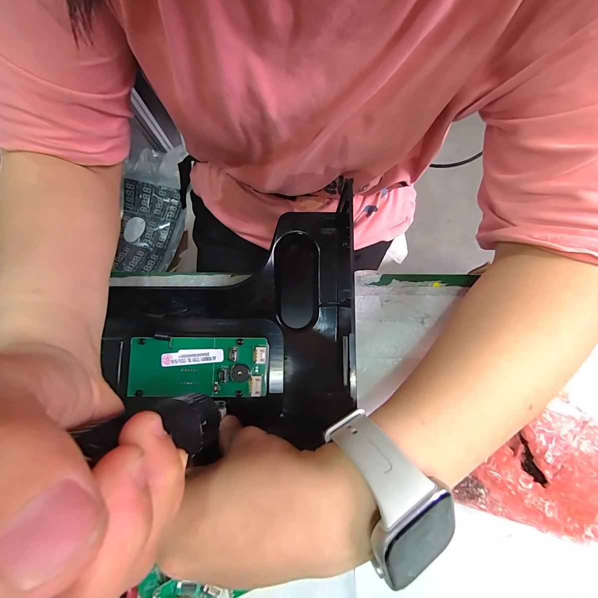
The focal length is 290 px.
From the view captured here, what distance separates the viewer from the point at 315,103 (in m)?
0.211

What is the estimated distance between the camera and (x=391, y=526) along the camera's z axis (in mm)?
111

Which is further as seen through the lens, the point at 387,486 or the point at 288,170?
the point at 288,170

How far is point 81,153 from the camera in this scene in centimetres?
22.8

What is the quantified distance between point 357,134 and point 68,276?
0.221m

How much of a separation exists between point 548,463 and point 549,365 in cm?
10.0

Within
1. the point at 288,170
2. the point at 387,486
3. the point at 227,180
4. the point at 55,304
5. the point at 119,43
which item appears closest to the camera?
the point at 387,486

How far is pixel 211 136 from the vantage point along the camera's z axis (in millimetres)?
250

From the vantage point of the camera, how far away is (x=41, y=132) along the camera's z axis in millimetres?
210

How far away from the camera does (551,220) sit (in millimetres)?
177

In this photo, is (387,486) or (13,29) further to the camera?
(13,29)

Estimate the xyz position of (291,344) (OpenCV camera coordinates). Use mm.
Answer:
(-6, 38, 242)

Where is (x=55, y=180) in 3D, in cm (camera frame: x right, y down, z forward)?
(-17.6, -8.5, 20.9)

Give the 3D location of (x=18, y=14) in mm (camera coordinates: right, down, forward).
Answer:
(-159, -162, 165)

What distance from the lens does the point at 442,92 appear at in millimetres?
193

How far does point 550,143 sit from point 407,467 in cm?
19.0

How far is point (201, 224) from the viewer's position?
456 mm

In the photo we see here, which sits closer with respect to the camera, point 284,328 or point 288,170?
point 284,328

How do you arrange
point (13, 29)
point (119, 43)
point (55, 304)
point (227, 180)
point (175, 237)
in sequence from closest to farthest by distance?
point (55, 304), point (13, 29), point (119, 43), point (227, 180), point (175, 237)

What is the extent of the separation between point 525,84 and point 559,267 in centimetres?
10.5

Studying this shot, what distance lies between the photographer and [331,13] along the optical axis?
0.525 feet

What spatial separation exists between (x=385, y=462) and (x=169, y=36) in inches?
10.38

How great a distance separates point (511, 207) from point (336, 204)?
7.92 inches
